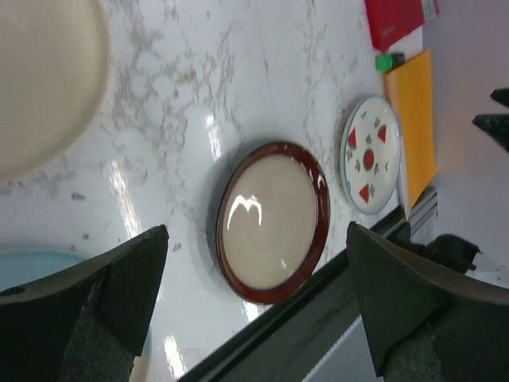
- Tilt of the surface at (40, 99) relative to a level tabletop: 0°
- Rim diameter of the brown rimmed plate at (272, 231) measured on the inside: 7.4 in
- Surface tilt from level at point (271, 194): 1°
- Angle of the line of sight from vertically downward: 43°
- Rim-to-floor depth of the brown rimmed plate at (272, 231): 0.8 in
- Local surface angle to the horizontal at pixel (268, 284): 23°
